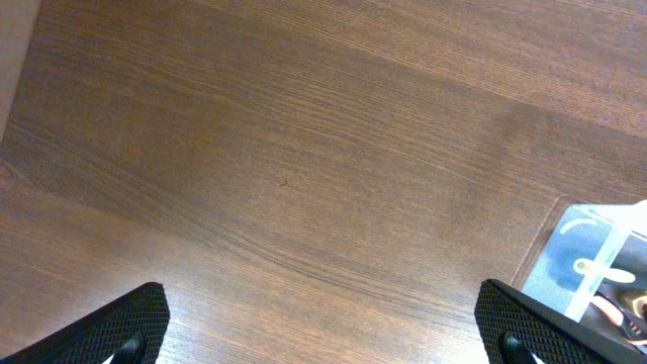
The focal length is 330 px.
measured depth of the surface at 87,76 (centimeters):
40.7
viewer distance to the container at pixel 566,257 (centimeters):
36.5
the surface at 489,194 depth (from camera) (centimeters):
37.2
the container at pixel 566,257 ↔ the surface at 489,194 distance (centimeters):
11.0
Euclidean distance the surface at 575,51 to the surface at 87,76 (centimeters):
58.1
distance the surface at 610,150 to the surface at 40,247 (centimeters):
69.1
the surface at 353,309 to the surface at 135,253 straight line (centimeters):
27.5
